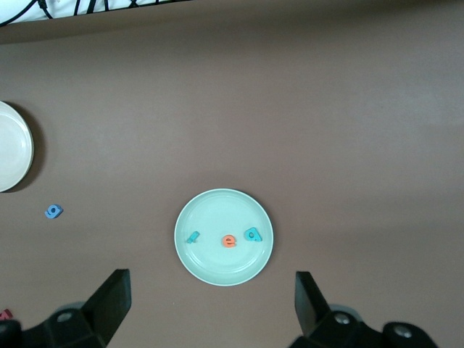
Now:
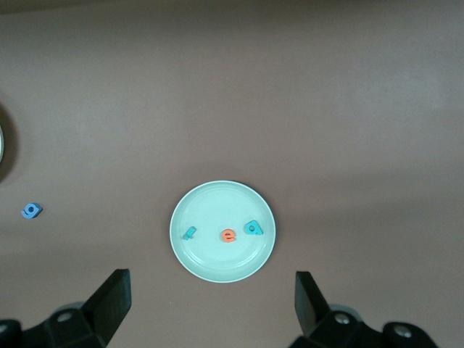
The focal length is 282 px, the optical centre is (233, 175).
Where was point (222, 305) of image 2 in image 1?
[222, 308]
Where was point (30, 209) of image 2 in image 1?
[53, 210]
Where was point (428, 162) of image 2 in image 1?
[425, 176]
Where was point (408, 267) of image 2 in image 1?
[406, 280]
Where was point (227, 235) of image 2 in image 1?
[228, 241]
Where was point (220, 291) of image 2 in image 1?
[221, 295]
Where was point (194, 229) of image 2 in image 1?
[197, 234]
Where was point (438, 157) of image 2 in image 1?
[435, 172]
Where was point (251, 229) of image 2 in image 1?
[251, 236]
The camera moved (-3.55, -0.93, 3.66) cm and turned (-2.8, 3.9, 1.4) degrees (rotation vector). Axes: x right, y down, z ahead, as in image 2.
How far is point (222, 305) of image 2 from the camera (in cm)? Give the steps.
Match in image 1: (222, 308)
Lens distortion: small
Without the rotation = (222, 308) rotated by (2.8, -3.9, -1.4) degrees = (206, 293)
Parallax in x = 206 - 222 = -16 px
Pixels from centre = 206 - 233 = -27 px
Depth = (focal length · move right - pixels from centre · move ahead) / parallax = (282 · (-3.55) - (-27) · 3.66) / (-16) = (-1001.1 - (-98.82)) / (-16) = -902.28 / (-16) = 56.4 cm
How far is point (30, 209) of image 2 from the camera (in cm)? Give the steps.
Match in image 1: (53, 210)
Lens distortion: small
Without the rotation = (53, 210) rotated by (2.8, -3.9, -1.4) degrees = (27, 202)
Parallax in y = 202 - 209 = -7 px, too small to triangulate
Estimated depth ≈ 54.5 cm
